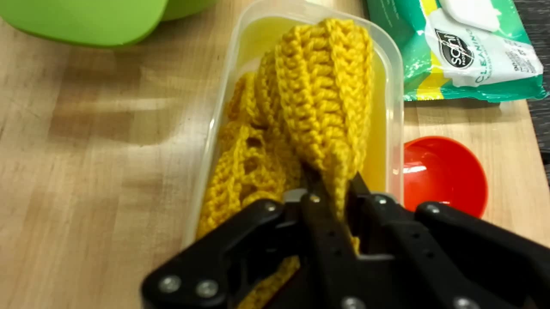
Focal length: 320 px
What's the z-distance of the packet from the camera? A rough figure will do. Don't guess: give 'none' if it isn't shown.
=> 25 cm
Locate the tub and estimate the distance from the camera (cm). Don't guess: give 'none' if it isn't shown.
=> (394, 128), 20 cm
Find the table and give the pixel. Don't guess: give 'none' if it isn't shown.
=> (120, 193)
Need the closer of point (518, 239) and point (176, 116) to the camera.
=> point (518, 239)
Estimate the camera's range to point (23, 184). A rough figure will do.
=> 20 cm
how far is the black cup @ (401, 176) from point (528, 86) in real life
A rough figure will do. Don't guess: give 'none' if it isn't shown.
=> none
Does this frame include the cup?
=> yes
